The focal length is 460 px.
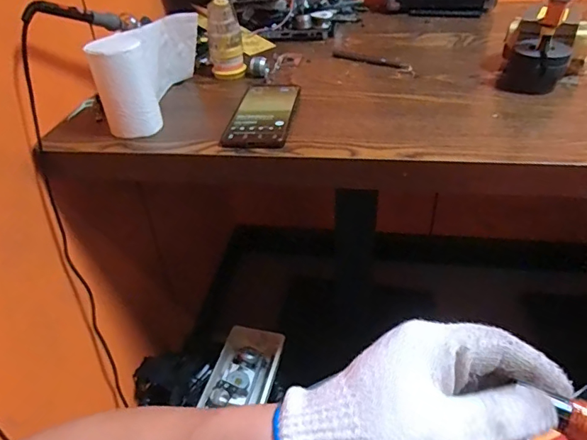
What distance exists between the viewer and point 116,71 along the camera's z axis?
19.60 inches

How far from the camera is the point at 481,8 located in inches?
34.72

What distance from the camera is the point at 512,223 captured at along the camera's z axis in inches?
48.95

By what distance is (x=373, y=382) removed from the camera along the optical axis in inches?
9.87

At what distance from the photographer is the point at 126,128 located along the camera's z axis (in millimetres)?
540

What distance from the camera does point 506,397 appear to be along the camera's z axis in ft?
0.796

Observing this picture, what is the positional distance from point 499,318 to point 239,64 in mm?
1110

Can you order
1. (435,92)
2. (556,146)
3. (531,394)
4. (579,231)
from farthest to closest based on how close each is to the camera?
(579,231) → (435,92) → (556,146) → (531,394)

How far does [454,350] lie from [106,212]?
22.79 inches

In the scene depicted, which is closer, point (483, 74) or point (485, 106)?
point (485, 106)

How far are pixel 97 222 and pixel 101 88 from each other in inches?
9.35

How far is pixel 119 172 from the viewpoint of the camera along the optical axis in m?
0.681

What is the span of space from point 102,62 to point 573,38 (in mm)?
563

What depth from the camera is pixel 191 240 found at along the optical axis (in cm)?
101.2

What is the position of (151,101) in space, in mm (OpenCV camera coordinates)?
(-165, -137, 539)

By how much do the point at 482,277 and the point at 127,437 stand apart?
124.6 cm

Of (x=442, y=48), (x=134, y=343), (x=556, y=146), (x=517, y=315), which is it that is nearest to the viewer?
(x=556, y=146)

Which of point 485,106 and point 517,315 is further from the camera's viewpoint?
point 517,315

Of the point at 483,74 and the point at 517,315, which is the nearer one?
the point at 483,74

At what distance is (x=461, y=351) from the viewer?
25.5cm

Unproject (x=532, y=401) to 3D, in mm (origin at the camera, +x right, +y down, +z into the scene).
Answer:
(123, 93, 239)

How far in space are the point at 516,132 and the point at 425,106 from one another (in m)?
0.113

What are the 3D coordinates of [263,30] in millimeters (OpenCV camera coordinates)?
(-53, -333, 816)
